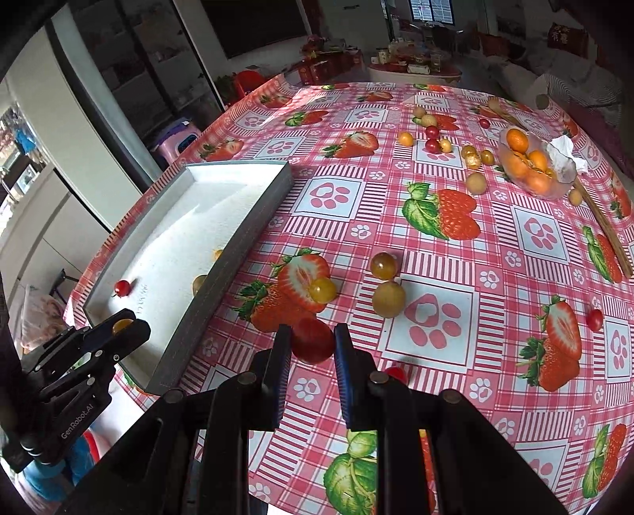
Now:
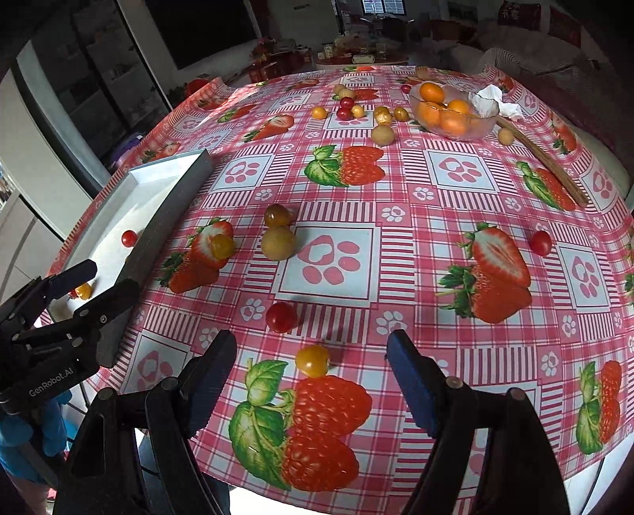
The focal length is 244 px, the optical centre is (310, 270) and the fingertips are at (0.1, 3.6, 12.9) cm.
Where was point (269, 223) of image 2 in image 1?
[376, 272]
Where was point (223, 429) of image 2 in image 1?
[318, 477]
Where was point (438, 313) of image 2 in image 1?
[515, 382]
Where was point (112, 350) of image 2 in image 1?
[176, 376]
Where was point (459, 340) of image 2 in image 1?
[525, 405]
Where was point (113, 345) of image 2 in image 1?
[178, 371]
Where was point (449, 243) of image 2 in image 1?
[530, 315]
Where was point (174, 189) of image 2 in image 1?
[256, 205]
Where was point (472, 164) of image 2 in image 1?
[549, 228]
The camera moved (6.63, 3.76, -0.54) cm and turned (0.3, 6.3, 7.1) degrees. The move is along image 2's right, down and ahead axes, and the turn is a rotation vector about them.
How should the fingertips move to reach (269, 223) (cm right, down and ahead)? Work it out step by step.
In image 1: (376, 272)
Lens distortion: small
Without the rotation = (376, 272) rotated by (-0.3, -6.3, -7.1) degrees = (348, 267)
Shift in x = 348 - 269 = 79 px
Pixels from centre = 348 - 310 = 38 px
Depth = (focal length × move right - pixels from centre × move ahead) / shift = (244 × 6.63 - 38 × (-0.54)) / 79 = (1617.72 - (-20.52)) / 79 = 1638.24 / 79 = 20.7 cm
Right of the camera = (x - centre x) × depth / focal length = (269 - 310) × 20.7 / 244 = -3.5 cm
Down from the camera = (y - centre y) × depth / focal length = (223 - 270) × 20.7 / 244 = -4.0 cm
Offset = (right, down, depth) - fingertips = (-3.5, -4.0, 20.7) - (0.1, 3.6, 12.9) = (-3.6, -7.6, 7.8) cm
Between the fingers? no
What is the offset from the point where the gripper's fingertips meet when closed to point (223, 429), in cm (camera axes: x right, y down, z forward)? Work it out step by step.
In image 1: (318, 477)
Lens distortion: too large to triangulate
Depth by eye ≈ 12.9 cm
Right of the camera ≈ -5.7 cm
Down from the camera ≈ 10.5 cm
Offset = (right, down, depth) - fingertips = (-5.7, 10.5, 12.9) - (0.1, 3.6, 12.9) = (-5.8, 6.9, 0.0) cm
Between the fingers? no
